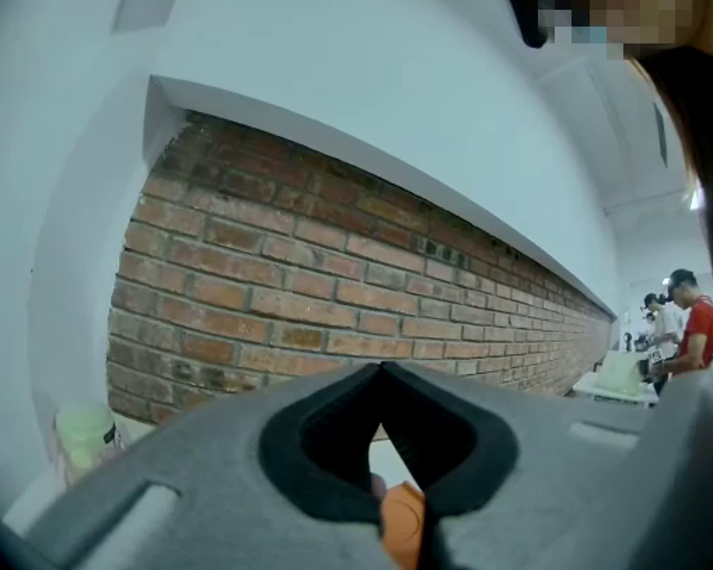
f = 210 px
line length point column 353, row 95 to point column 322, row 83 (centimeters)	6.9
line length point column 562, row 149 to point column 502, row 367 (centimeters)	160.3
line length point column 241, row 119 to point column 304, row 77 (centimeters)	15.3
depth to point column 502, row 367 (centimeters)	73.1
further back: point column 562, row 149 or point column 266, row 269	point column 562, row 149
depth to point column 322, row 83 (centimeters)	31.8
